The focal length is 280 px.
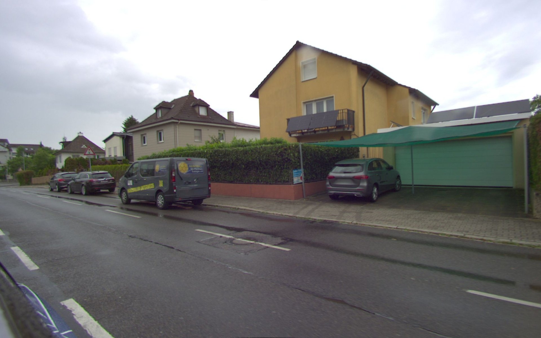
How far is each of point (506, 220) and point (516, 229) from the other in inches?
33.8

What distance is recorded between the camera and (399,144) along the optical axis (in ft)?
31.4

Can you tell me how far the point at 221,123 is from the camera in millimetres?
32918

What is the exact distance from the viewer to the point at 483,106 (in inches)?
474

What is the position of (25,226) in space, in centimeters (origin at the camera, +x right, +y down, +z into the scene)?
(-695, 163, 812)

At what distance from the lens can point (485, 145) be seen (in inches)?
465

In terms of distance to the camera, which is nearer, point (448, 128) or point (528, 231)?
point (528, 231)

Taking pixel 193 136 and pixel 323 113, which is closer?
pixel 323 113

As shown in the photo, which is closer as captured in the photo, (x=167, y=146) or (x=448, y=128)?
(x=448, y=128)

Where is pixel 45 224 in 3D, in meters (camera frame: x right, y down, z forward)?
(-6.50, 1.61, 8.26)

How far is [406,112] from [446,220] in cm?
1436

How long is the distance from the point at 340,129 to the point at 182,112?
19.6m

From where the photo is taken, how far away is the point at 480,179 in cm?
1196

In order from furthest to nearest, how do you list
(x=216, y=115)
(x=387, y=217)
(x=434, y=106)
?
(x=216, y=115)
(x=434, y=106)
(x=387, y=217)

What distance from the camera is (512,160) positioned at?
444 inches

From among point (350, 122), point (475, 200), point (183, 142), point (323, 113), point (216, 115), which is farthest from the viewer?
point (216, 115)

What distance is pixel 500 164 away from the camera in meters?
11.5

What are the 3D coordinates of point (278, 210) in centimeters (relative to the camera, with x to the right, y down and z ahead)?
(46, 148, 1020)

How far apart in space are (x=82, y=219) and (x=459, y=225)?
35.9ft

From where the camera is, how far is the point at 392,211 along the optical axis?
866 centimetres

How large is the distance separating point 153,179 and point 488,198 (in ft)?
40.0

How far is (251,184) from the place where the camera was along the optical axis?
527 inches

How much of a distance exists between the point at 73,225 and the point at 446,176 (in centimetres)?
1453
